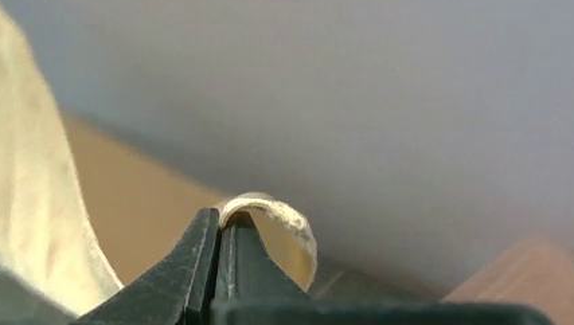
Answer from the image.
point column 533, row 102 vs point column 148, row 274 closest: point column 148, row 274
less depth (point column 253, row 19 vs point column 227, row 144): point column 253, row 19
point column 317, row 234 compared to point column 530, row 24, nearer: point column 530, row 24
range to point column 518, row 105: 46 centimetres
